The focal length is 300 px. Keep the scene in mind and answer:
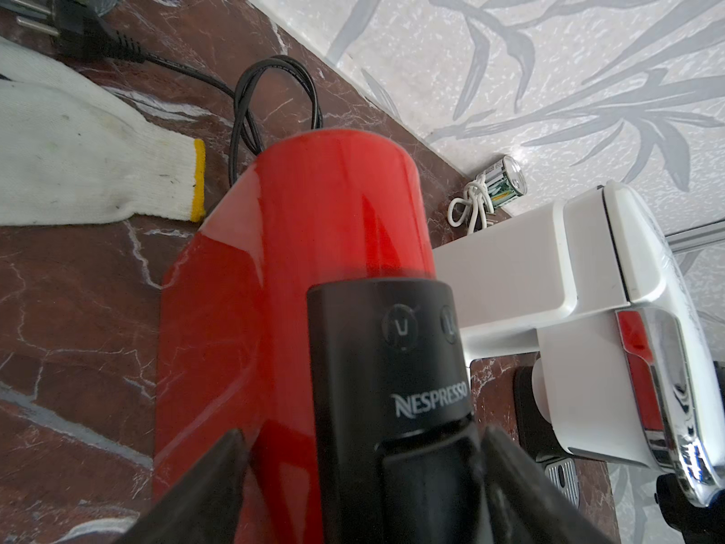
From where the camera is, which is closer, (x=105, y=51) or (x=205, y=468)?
(x=205, y=468)

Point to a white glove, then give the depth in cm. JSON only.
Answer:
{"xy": [47, 155], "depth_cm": 20.2}

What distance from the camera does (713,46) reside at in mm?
383

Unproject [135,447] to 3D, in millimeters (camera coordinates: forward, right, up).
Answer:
(198, -147, -106)

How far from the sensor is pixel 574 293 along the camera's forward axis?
8.55 inches

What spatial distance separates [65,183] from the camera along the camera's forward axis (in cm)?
20.1

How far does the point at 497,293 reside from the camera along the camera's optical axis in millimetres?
262

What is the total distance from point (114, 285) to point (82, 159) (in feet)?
0.279

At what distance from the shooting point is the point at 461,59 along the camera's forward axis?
42.5 cm

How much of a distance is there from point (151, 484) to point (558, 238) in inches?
12.91

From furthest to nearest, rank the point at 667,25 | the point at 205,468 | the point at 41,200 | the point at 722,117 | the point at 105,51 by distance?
the point at 722,117 → the point at 667,25 → the point at 105,51 → the point at 41,200 → the point at 205,468

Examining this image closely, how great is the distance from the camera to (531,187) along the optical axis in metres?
0.625

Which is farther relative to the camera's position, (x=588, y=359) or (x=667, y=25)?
(x=667, y=25)

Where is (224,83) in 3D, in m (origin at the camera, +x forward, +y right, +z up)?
(0.307, -0.138, 0.178)

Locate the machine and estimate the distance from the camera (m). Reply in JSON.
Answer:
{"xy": [331, 198], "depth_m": 0.091}

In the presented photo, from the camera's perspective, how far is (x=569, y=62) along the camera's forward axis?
41.6 cm

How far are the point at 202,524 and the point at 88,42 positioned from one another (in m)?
0.301

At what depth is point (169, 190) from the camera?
0.240 meters

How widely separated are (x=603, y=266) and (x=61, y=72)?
1.314 feet
